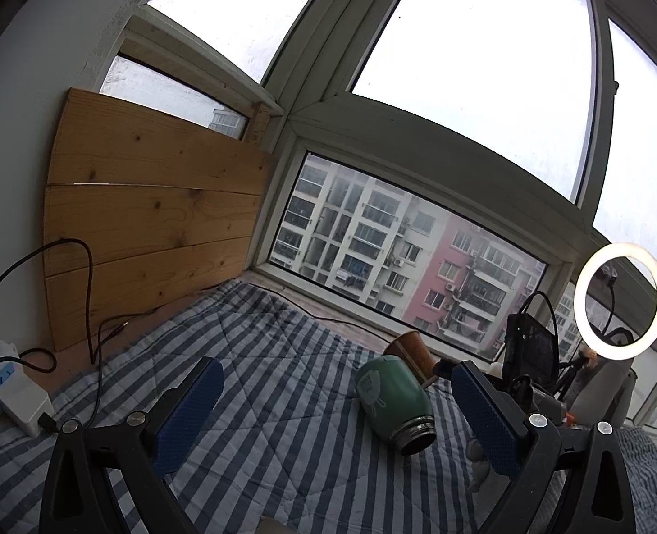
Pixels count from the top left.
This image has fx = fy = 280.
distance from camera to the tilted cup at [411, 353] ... 16.2 in
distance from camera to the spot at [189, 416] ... 3.0 in
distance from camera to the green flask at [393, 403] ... 10.9 in
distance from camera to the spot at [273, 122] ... 21.1 in
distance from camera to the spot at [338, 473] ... 8.5 in
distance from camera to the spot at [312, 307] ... 23.7 in
